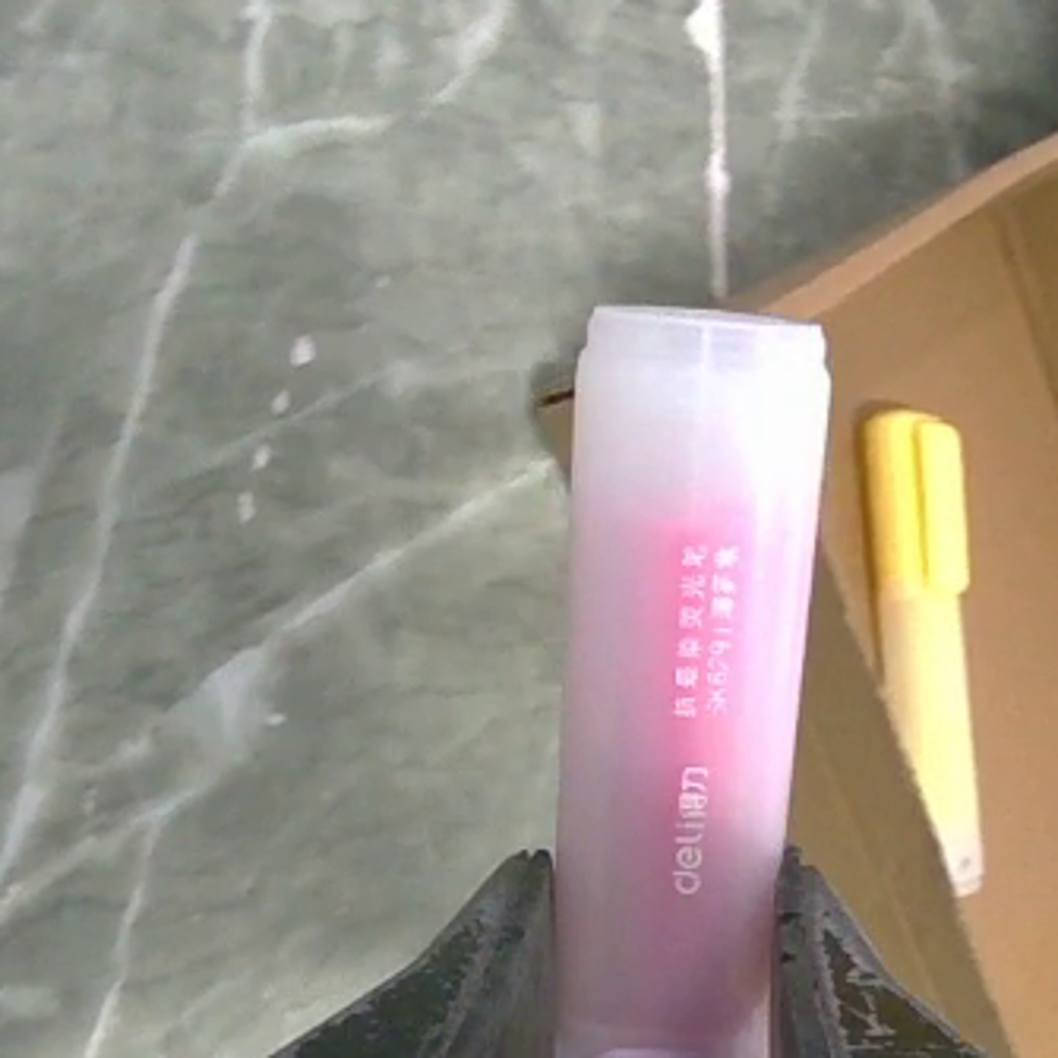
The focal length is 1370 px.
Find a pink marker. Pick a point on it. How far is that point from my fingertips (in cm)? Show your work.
Where the fingertips would meet: at (673, 886), depth ≈ 14.9 cm
Pink marker: at (699, 383), depth ≈ 12.1 cm
Forward = object depth − fingertip depth = 12.1 − 14.9 = -2.8 cm
Right of the fingertips ≈ 0.3 cm
Down from the fingertips ≈ -4.8 cm
Total distance = √(forward² + right² + down²) = √((-2.8)² + 0.3² + (-4.8)²) = 5.6 cm
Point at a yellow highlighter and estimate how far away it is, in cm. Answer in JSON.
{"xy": [914, 450], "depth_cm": 32.3}
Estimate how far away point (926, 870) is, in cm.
25.8
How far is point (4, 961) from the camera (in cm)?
19.6
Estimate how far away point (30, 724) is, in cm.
20.0
